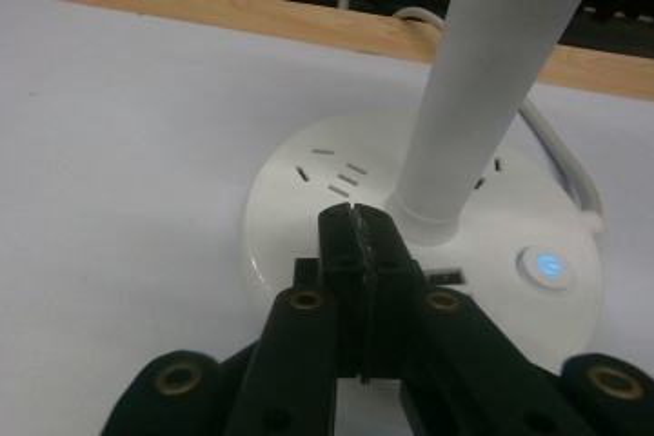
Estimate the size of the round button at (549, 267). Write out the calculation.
True span: about 1.7 cm
Edges: (518, 267), (571, 267)
Span in pixels = 571 - 518 = 53 px
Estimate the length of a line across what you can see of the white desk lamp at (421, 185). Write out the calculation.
True span: about 11.1 cm
Edges: (253, 185), (558, 185)
Span in pixels = 558 - 253 = 305 px
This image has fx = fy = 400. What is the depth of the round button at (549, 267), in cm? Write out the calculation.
Distance = focal length * true span / span in pixels = 400 * 1.7 / 53 = 12.8 cm
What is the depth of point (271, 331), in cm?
6.4
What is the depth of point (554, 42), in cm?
6.9
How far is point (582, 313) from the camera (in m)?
0.11
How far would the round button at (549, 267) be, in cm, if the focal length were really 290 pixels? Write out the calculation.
Distance = focal length * true span / span in pixels = 290 * 1.7 / 53 = 9.3 cm
